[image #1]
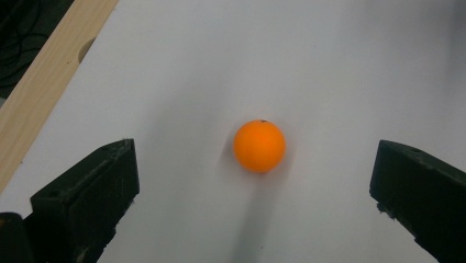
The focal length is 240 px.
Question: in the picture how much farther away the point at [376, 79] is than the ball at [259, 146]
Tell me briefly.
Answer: It's 4.4 centimeters farther away.

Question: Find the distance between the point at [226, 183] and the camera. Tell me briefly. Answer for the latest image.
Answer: Roughly 20.6 centimeters from the viewpoint.

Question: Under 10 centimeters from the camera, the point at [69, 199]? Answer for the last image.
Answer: Yes.

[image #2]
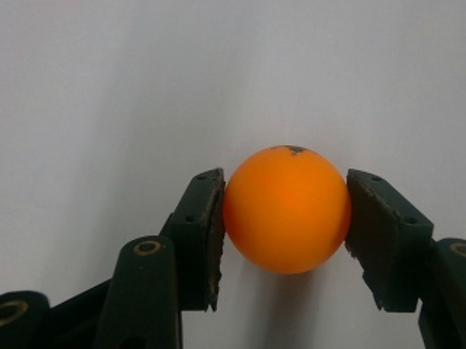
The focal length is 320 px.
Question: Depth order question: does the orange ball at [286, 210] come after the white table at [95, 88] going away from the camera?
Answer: No.

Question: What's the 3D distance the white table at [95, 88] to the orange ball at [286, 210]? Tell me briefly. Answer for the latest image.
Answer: I get 14.0 centimeters.

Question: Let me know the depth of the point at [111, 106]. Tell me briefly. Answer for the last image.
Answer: The camera is 16.8 centimeters from the point at [111, 106].

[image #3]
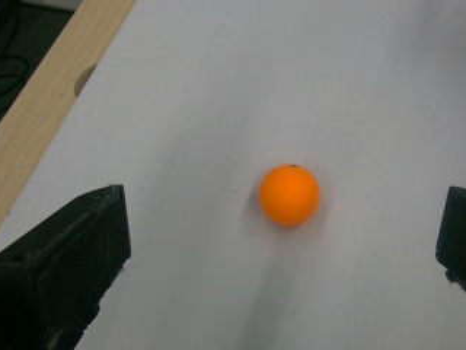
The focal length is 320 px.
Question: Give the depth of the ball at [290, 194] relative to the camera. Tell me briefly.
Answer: The depth is 19.6 centimeters.

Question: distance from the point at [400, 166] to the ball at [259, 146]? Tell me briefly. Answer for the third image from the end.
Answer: Around 10.8 centimeters.

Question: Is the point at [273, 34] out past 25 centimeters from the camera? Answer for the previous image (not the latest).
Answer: No.

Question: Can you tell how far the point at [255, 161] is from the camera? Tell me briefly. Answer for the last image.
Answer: 25.2 centimeters from the camera.

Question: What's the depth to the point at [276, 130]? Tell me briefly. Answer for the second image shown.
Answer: Somewhere near 14.9 centimeters.

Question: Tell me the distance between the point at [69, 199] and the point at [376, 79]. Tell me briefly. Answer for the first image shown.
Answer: That's roughly 24.3 centimeters.

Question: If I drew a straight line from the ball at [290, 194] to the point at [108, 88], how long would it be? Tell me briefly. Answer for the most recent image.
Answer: Roughly 22.1 centimeters.

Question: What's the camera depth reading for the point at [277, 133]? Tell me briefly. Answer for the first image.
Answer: It's roughly 17.8 centimeters from the lens.

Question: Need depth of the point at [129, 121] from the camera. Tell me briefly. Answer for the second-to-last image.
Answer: The depth is 16.5 centimeters.

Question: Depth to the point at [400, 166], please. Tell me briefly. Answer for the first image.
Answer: Maybe 6.9 centimeters.

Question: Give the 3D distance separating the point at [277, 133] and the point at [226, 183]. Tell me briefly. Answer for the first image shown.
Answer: 6.4 centimeters

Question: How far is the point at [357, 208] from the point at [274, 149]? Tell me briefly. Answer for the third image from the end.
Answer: approx 8.2 centimeters

